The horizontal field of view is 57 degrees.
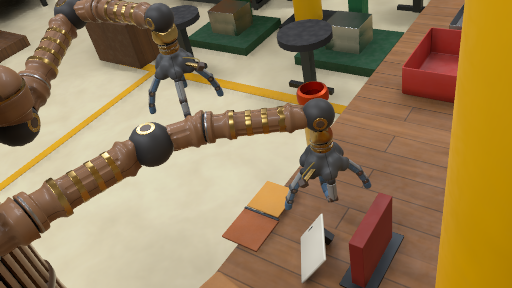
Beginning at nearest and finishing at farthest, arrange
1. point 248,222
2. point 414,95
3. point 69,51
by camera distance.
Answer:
point 248,222 → point 414,95 → point 69,51

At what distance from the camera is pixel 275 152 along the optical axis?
121.40 inches

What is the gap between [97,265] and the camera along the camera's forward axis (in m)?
2.61

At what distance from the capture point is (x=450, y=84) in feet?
5.99

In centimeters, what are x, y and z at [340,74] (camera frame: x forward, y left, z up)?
(366.8, -65.9, 54.2)

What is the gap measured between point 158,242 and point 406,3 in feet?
10.58

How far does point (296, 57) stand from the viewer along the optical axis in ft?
12.63

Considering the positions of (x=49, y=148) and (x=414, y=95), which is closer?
(x=414, y=95)

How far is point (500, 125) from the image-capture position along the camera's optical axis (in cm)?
48.4

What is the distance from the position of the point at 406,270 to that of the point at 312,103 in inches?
22.78

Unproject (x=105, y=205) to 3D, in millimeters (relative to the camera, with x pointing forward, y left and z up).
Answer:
(2980, 953, -390)

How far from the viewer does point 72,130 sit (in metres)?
3.72

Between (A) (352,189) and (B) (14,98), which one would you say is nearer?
(B) (14,98)

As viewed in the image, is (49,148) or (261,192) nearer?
(261,192)

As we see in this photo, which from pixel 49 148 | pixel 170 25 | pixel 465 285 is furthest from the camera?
pixel 49 148

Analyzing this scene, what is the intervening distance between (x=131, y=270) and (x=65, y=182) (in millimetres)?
1651

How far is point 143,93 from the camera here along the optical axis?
3.99 meters

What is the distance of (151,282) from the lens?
2454 millimetres

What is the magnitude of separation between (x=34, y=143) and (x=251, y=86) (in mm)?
1761

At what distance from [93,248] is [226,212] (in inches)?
31.19

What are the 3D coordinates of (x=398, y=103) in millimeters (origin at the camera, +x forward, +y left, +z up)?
(1937, -587, 167)

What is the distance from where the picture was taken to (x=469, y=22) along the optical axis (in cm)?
48.6

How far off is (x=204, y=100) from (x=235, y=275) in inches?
96.25
